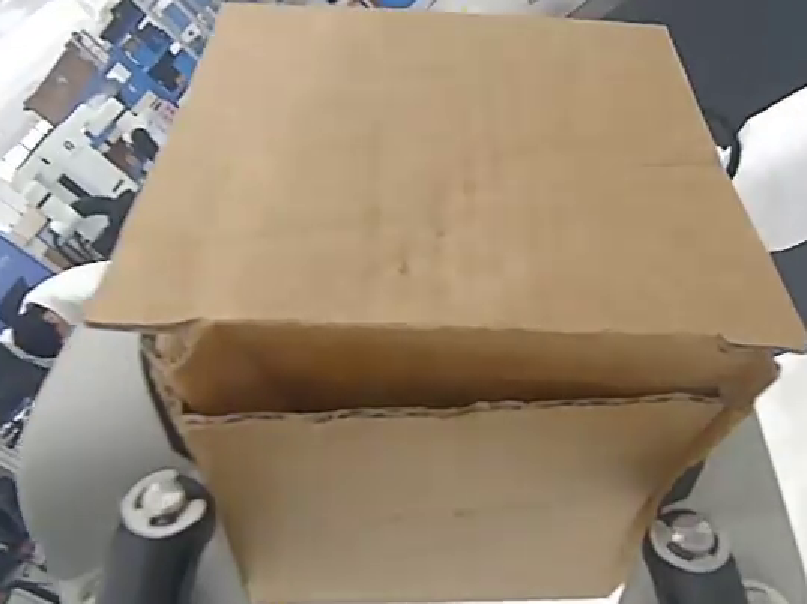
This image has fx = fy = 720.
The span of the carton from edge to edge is 8.3 cm.
